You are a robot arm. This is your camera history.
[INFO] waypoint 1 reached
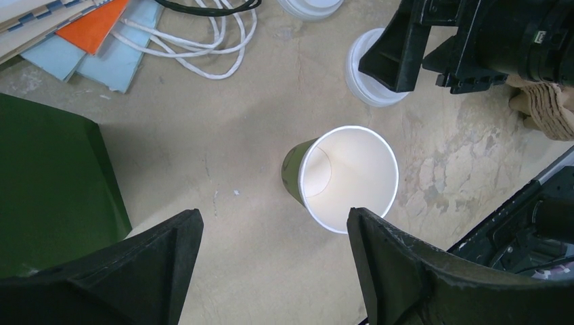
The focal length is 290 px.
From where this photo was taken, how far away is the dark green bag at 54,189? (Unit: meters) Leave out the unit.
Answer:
0.166
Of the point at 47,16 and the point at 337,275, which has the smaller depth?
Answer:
point at 47,16
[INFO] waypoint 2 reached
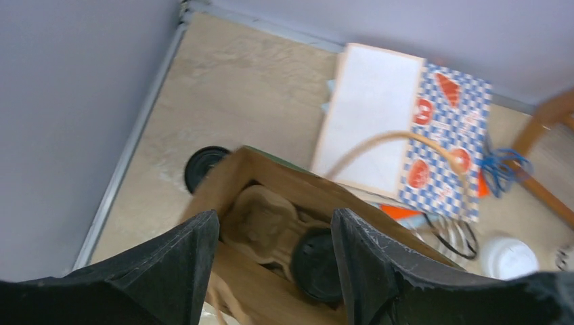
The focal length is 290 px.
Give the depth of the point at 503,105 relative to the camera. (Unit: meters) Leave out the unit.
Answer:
0.583
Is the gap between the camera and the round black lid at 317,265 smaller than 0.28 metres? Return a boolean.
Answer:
False
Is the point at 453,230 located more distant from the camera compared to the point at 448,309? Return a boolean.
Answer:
True
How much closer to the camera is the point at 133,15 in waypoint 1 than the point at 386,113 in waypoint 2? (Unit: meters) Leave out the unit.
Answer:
0.243
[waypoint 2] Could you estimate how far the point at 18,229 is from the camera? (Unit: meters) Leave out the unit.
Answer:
0.354
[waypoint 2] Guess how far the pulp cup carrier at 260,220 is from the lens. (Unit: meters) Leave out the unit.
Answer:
0.454
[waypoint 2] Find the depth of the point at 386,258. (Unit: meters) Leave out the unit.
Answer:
0.083
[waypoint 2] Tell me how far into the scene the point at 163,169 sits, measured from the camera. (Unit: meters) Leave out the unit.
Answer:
0.485
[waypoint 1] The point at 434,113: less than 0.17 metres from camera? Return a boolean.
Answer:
False
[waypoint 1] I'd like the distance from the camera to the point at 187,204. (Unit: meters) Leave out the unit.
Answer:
0.303
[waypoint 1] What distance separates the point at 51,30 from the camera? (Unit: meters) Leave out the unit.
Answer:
0.241
